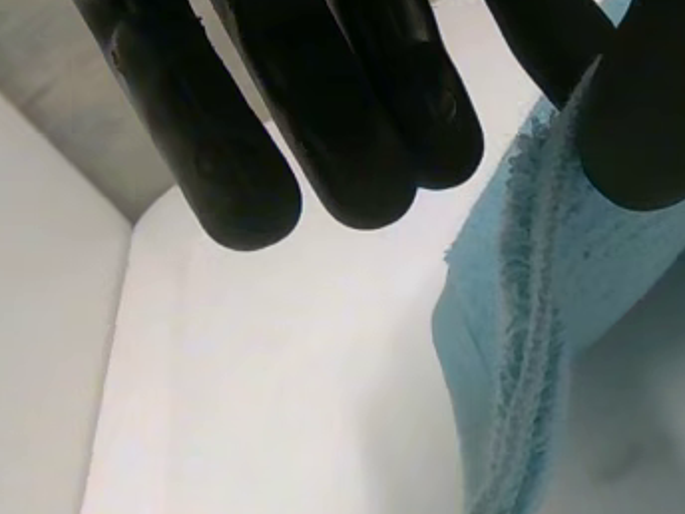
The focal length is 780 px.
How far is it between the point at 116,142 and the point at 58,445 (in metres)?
0.359

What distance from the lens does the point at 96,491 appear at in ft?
1.491

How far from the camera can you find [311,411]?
377 millimetres

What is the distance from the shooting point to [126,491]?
433 mm

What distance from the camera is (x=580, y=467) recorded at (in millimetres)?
257

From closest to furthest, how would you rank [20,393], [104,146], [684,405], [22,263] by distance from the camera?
[684,405], [20,393], [22,263], [104,146]

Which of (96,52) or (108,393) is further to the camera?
(96,52)

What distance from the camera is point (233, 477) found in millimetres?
378

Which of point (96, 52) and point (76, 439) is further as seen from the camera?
point (96, 52)

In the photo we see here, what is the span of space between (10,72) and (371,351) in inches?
19.55

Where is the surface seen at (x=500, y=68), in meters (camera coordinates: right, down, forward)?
(0.115, -0.137, 0.555)

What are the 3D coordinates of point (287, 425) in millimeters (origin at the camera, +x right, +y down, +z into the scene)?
(-25, 80, 382)

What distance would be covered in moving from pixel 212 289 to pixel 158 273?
0.101 meters

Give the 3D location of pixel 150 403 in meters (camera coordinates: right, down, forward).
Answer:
(-0.112, 0.087, 0.486)

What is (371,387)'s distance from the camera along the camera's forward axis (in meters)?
0.362

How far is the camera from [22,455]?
1.467 feet

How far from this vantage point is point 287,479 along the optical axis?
352mm

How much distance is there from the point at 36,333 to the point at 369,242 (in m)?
0.229

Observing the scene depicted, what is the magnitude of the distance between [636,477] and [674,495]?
0.015m

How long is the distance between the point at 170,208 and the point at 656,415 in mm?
564

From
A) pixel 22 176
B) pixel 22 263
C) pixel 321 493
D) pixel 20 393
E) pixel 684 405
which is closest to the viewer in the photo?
pixel 684 405

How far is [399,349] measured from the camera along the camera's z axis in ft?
1.206

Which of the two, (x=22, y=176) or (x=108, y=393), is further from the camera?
(x=22, y=176)
